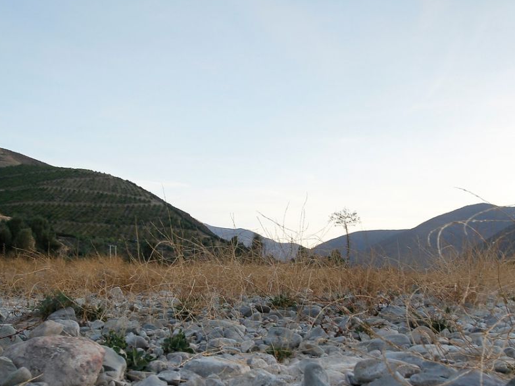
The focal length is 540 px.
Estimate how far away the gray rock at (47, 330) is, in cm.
304.7
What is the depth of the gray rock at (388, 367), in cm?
234.4
